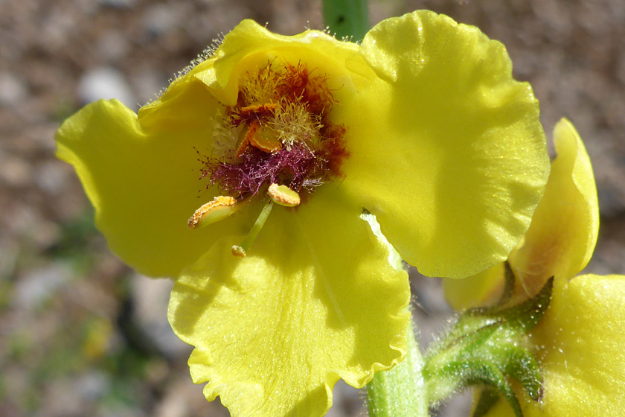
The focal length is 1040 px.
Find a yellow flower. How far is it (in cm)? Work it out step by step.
Location: (321, 180)
Edges: (144, 272), (530, 96)
Size in the image = sqrt((530 - 144)^2 + (272 - 96)^2) = 424 px
Actual size ≈ 2.6 cm
Distance from the camera = focal length * actual size / size in the image = 1040 * 2.6 / 424 = 6.4 cm
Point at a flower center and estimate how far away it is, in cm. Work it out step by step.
Location: (271, 144)
Edges: (193, 228), (318, 73)
Size in the image = sqrt((318 - 193)^2 + (228 - 73)^2) = 199 px
Actual size ≈ 1.3 cm
Distance from the camera = focal length * actual size / size in the image = 1040 * 1.3 / 199 = 6.8 cm
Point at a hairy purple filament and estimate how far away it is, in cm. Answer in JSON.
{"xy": [267, 171], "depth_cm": 6.6}
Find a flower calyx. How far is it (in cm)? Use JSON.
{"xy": [491, 355], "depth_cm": 7.2}
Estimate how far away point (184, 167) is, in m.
0.07
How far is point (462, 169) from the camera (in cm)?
6.0
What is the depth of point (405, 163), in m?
0.06
